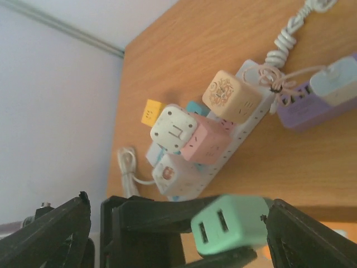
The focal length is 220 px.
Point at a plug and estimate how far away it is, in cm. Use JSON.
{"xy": [231, 224], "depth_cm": 11.9}
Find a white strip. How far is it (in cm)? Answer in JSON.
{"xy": [245, 134], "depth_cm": 35.7}
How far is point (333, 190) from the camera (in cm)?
26.2
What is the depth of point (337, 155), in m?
0.27
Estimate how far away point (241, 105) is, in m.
0.31
